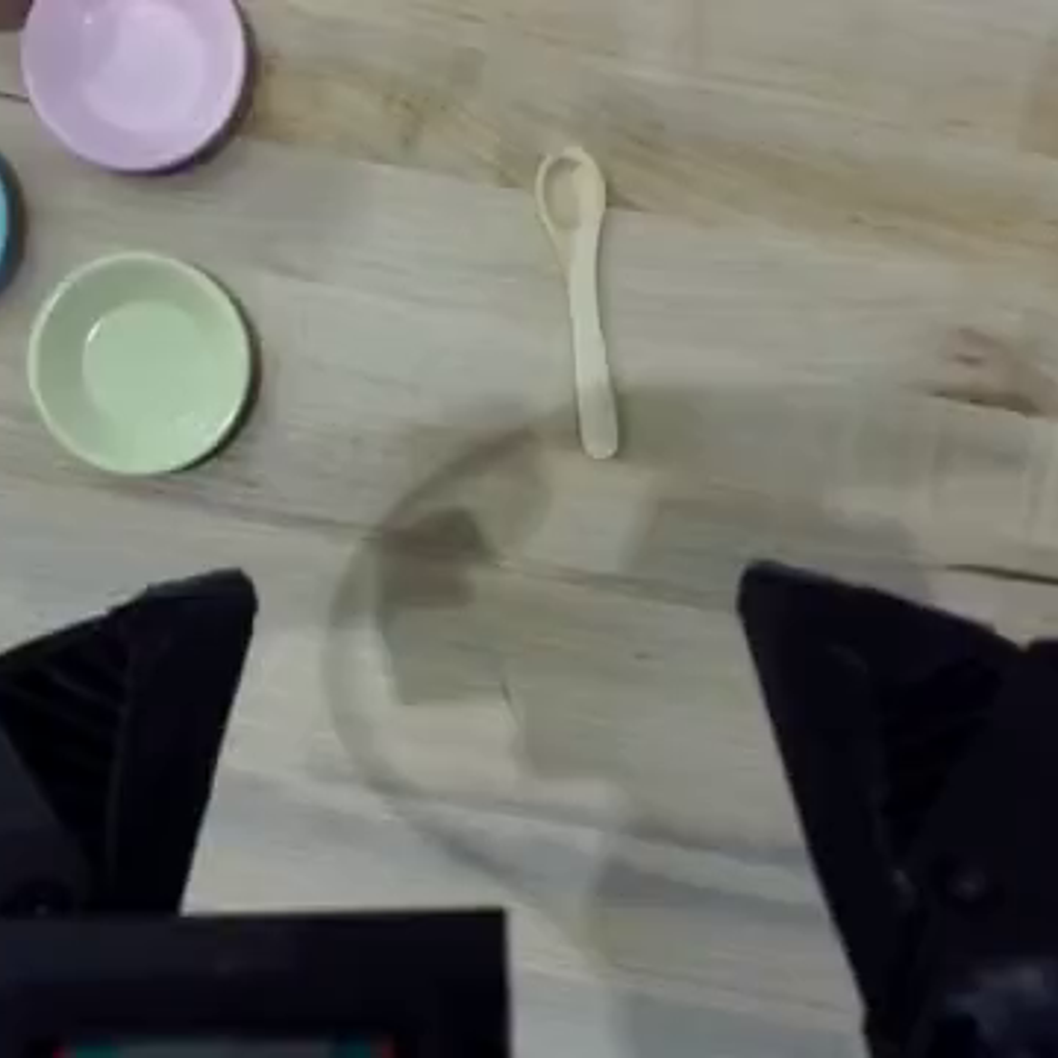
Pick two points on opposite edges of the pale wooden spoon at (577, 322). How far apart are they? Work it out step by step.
Physical size ≈ 10.8 cm
Endpoints: (568, 145), (584, 447)
Size in pixels = √((584 - 568)² + (447 - 145)²) = 302 px
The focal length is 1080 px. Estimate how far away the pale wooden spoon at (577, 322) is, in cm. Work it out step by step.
Distance from the camera = focal length · physical size / size in pixels = 1080 · 10.8 / 302 = 38.6 cm
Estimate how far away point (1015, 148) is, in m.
0.381
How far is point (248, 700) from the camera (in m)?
0.398
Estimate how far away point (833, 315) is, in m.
0.386
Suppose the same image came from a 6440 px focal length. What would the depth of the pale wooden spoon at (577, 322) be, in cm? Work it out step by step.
Distance from the camera = focal length · physical size / size in pixels = 6440 · 10.8 / 302 = 230.3 cm
